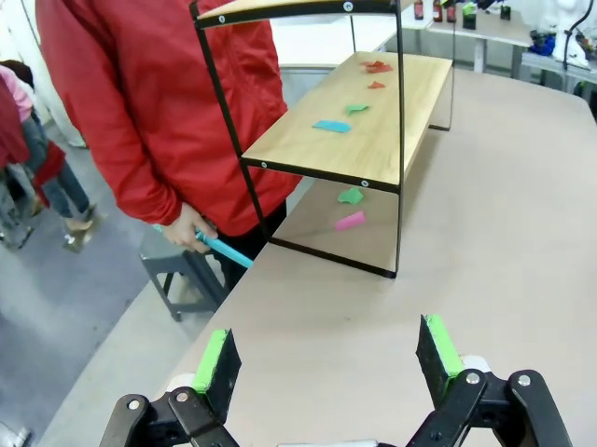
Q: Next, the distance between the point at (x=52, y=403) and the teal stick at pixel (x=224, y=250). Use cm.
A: 150.5 centimeters.
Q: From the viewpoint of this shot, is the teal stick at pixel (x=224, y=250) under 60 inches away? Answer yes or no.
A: Yes.
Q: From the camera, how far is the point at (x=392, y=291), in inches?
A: 16.7 inches.
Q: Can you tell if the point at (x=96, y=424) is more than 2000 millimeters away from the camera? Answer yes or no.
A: No.
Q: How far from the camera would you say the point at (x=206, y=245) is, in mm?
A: 726 millimeters.
